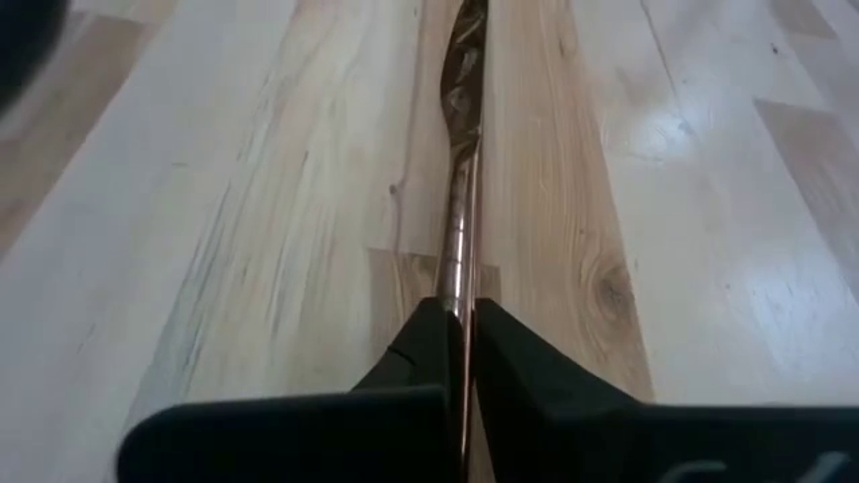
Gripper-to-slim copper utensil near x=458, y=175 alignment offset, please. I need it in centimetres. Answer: left: 0.3 centimetres, then up: 3.3 centimetres
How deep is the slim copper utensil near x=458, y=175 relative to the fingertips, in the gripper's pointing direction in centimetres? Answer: approx. 2.1 centimetres
